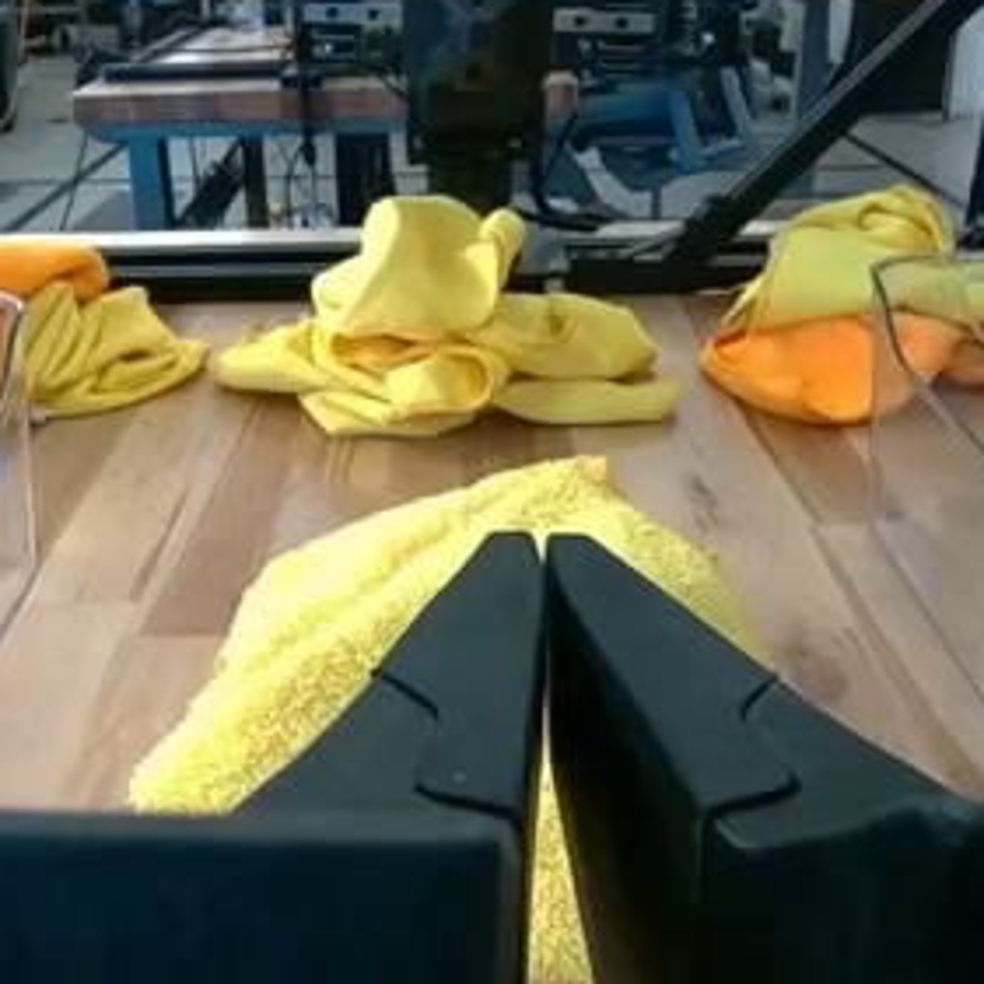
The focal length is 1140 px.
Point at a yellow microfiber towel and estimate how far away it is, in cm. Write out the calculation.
Position in the image: (425, 348)
Edges: (446, 201), (446, 428)
Apparent span = 428 - 201 = 227 px
Physical span ≈ 11.2 cm
Distance from the camera = focal length * physical span / apparent span = 1140 * 11.2 / 227 = 56.2 cm
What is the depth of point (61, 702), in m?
0.376
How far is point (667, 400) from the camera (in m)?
0.577
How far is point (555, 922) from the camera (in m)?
0.256
